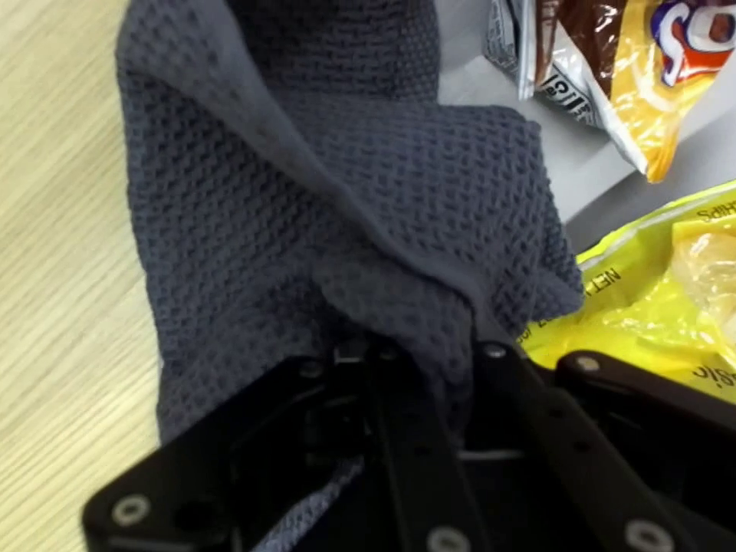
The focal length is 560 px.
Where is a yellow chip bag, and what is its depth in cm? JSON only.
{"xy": [687, 273], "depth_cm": 20.3}
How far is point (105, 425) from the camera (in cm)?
23.0
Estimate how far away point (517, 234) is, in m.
0.140
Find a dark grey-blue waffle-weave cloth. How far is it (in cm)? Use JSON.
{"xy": [343, 208], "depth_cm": 13.2}
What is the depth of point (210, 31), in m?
0.121
